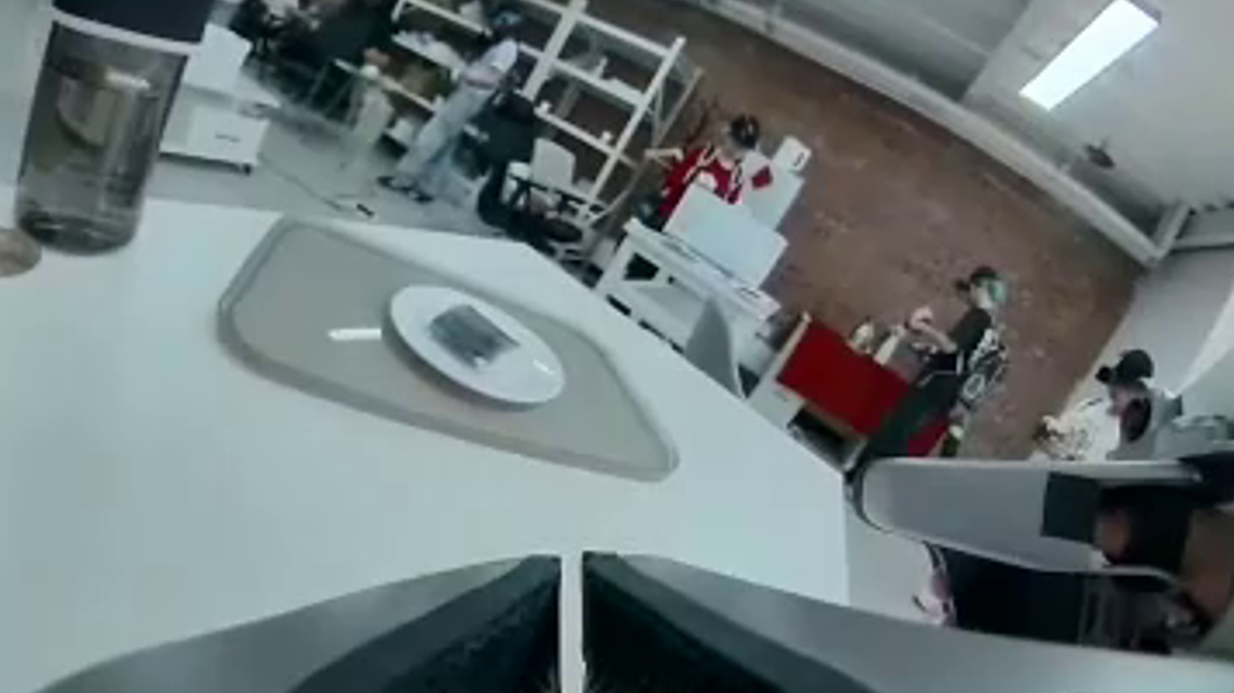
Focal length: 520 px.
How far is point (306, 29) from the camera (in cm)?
383.6
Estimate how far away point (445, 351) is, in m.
0.389
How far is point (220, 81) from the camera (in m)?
2.119
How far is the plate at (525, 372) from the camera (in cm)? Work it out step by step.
Real size ≈ 15.7 cm
Opposite edges: (385, 304), (559, 391)
Size in pixels = √((559 − 385)² + (391 − 304)²) = 195 px
Depth = focal length × real size ÷ size in pixels = 520 × 15.7 ÷ 195 = 41.9 cm
